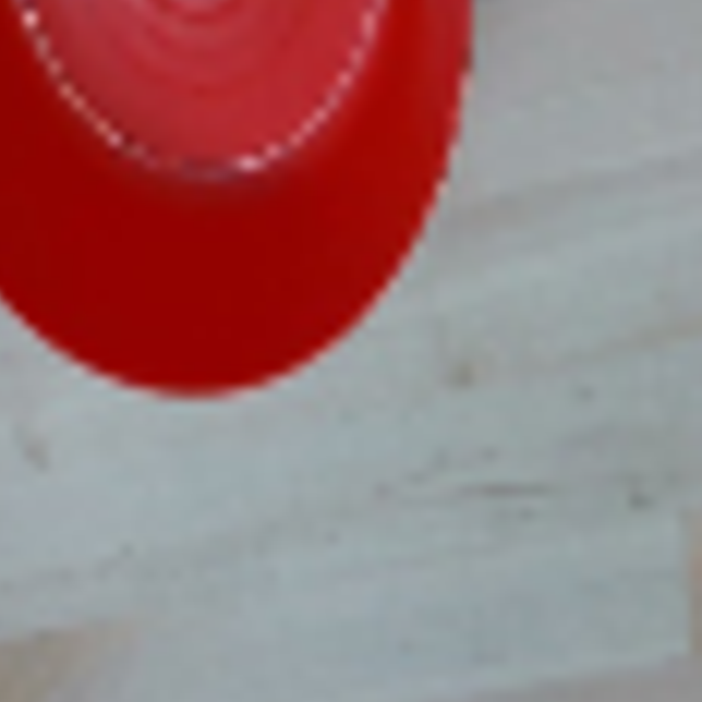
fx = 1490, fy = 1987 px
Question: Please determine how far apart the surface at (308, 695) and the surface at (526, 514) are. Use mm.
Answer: Around 74 millimetres, point to point.

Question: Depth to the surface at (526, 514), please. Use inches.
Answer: Approximately 15.8 inches.

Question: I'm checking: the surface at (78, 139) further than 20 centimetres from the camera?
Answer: yep

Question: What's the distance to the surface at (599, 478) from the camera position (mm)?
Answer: Close to 398 millimetres.

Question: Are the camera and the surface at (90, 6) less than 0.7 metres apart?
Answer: yep

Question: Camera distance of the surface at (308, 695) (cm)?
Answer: The camera is 42.2 centimetres from the surface at (308, 695).

